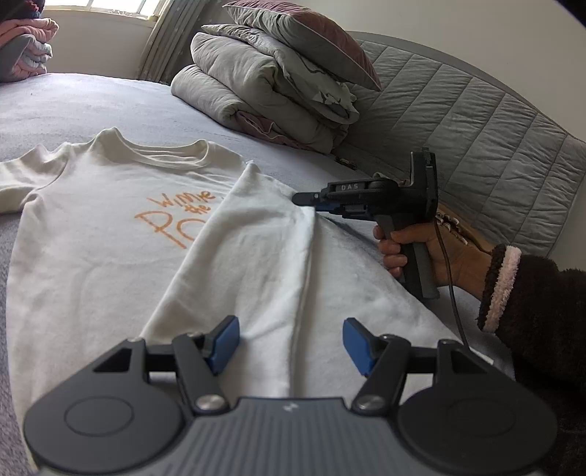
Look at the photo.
<question>Depth ordering question: the point at column 424, row 413 in front of the long panel at pixel column 256, row 264 relative to the camera?</question>
<answer>yes</answer>
<question>I want to know how far the quilted headboard at pixel column 494, row 128 is from the camera.</question>
<answer>65.1 centimetres</answer>
<question>Estimate depth: the cream T-shirt at pixel column 109, row 256.</question>
<answer>15.1 centimetres</answer>
<question>How far away from the viewer does the point at column 196, row 377 sit?</question>
<answer>7.0 centimetres</answer>
<question>Judging from the image, how far is the long panel at pixel column 256, row 264 from the quilted headboard at pixel column 494, row 128?</question>
<answer>94.0 centimetres</answer>
<question>How far back from the lens is the point at column 119, row 412?</question>
<answer>4.9 centimetres</answer>
